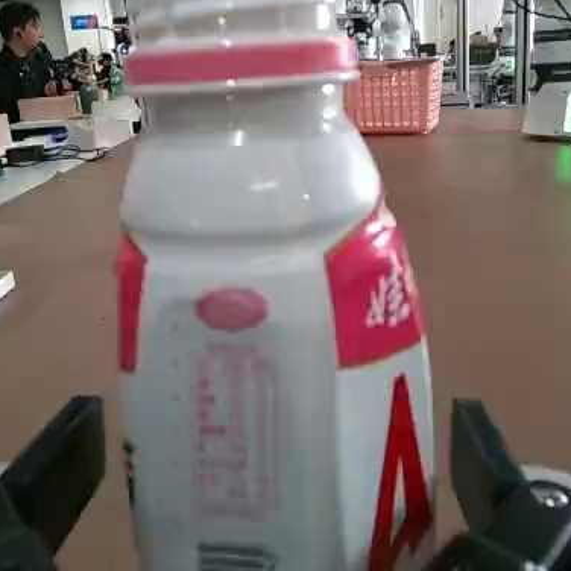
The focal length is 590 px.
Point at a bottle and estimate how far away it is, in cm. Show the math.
Pixel: (274, 299)
Edge pixels: (117, 281), (409, 262)
Apparent span = √((409 - 117)² + (281 - 262)²) = 293 px
Actual span ≈ 5.0 cm
Depth = focal length × actual span / apparent span = 590 × 5.0 / 293 = 10.1 cm
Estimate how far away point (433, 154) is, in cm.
108.9
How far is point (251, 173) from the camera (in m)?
0.097
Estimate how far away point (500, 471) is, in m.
0.113
